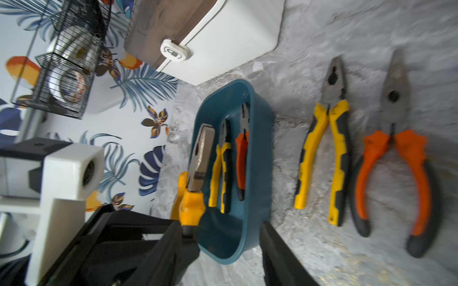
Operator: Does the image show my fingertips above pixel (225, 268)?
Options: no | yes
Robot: yes
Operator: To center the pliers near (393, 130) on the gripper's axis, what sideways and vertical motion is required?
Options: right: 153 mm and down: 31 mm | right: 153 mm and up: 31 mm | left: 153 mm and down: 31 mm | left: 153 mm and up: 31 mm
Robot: right: 153 mm and up: 31 mm
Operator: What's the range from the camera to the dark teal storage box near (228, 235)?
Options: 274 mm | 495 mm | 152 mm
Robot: 274 mm
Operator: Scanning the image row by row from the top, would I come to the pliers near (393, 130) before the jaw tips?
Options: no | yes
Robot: yes
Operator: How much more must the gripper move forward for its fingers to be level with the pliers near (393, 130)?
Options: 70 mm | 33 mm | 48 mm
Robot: 70 mm
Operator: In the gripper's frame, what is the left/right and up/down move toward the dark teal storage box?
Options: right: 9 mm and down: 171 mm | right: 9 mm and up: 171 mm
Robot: right: 9 mm and down: 171 mm
